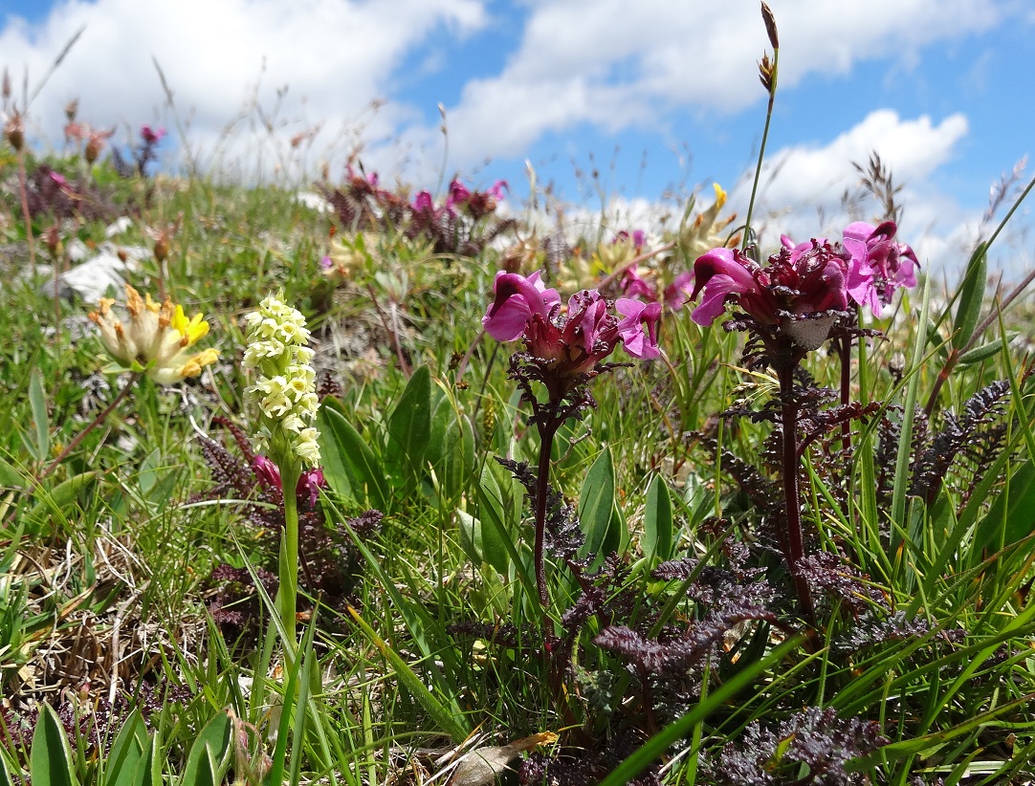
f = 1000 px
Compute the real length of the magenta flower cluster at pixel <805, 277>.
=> 5 cm
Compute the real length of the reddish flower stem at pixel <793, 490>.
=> 6 cm
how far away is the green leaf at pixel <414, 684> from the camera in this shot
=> 24 cm
